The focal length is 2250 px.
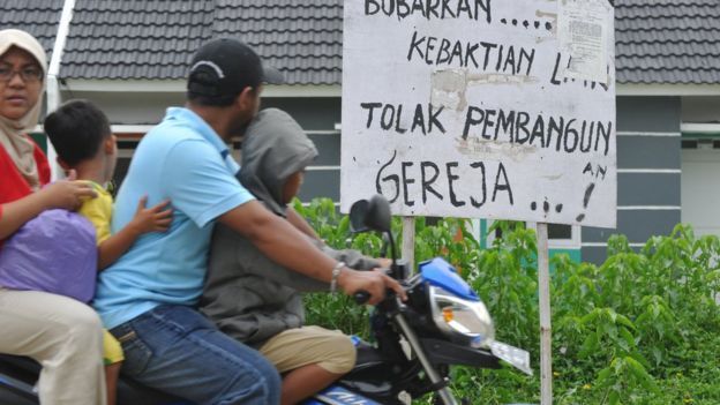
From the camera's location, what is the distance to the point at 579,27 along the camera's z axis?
34.8 ft

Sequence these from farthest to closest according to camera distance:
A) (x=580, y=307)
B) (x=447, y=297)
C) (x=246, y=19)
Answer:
(x=246, y=19), (x=580, y=307), (x=447, y=297)

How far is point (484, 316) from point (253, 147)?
31.5 inches

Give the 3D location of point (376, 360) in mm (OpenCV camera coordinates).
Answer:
(46, 433, 6148)

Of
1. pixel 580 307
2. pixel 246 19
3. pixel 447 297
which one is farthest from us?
pixel 246 19

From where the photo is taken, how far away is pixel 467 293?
234 inches

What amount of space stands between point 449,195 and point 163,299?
154 inches

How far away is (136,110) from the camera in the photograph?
22.3 m

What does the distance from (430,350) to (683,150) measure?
711 inches

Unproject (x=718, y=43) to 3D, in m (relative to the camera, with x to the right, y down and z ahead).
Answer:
(3.55, -1.58, 22.28)

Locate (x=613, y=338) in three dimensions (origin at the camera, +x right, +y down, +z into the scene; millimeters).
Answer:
(1343, 722, 11914)

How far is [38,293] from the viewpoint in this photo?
6.04 meters

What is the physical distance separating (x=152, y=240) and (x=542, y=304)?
4611 mm

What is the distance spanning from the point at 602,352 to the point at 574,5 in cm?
264

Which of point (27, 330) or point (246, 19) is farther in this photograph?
point (246, 19)

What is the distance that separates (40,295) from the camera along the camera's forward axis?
19.8ft

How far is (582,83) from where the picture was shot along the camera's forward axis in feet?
34.4

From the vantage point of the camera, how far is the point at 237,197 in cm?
586

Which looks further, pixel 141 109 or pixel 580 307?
pixel 141 109

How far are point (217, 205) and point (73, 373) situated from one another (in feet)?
1.89

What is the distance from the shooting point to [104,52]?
21.7 meters

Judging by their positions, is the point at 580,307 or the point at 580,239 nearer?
the point at 580,307

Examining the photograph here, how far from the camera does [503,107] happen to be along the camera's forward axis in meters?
10.1
